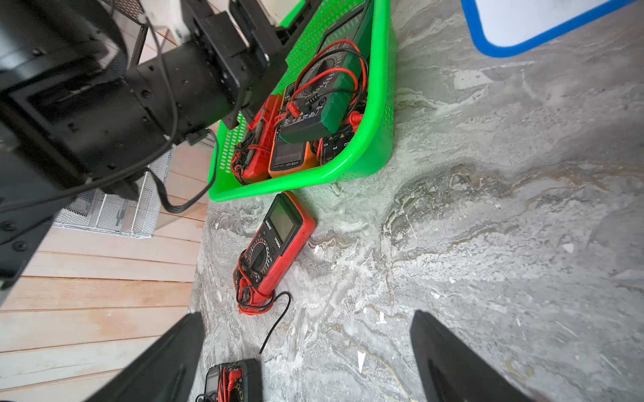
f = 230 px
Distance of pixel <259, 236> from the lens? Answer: Roughly 389 millimetres
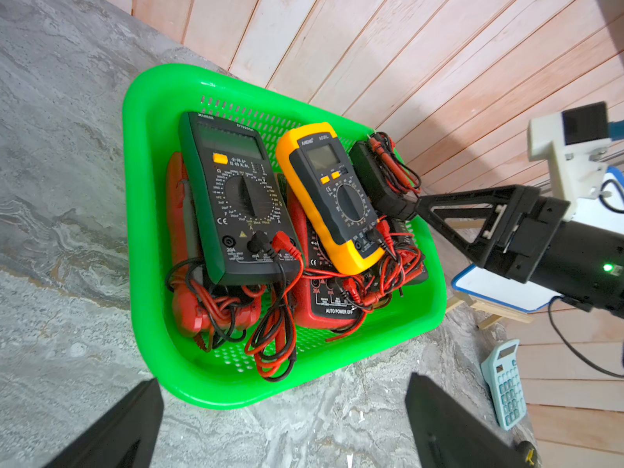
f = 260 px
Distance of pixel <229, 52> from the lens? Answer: Roughly 385 millimetres
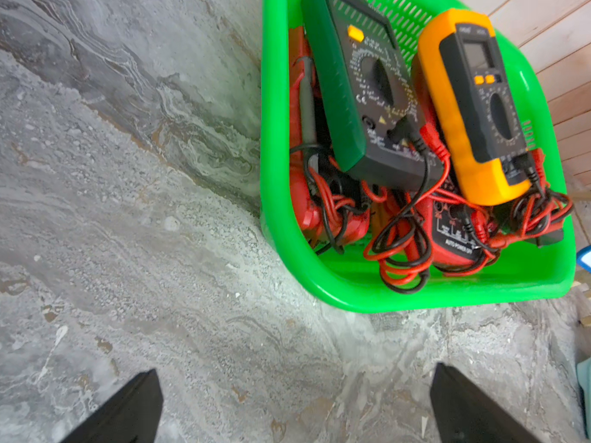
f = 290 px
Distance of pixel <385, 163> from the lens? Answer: Roughly 169 millimetres
